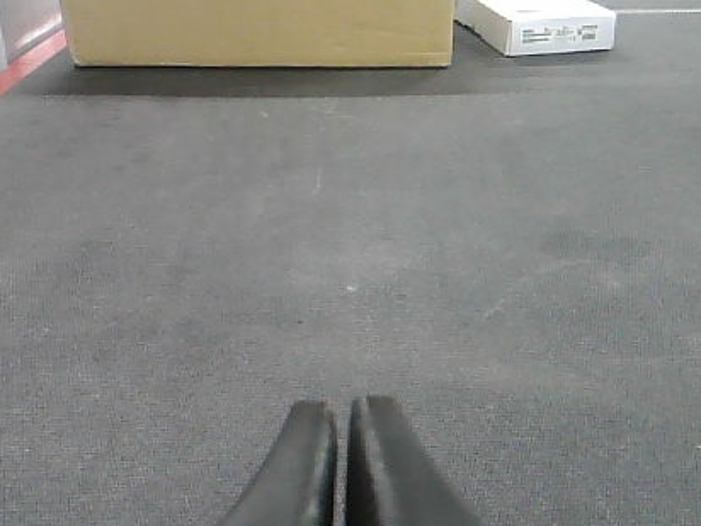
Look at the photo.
Ranking the surface at (439, 225) and the surface at (456, 121) by distance from the camera, which comes out farther?
Answer: The surface at (456, 121).
Judge whether the surface at (223, 143) lies more than 1000 mm away from the camera. (Y/N)
Answer: N.
What's the distance from my viewpoint to the surface at (640, 440) (mm)?
Answer: 371 mm.
Distance from camera to the surface at (579, 97): does it exceed 430 mm? (Y/N)
Answer: Y.
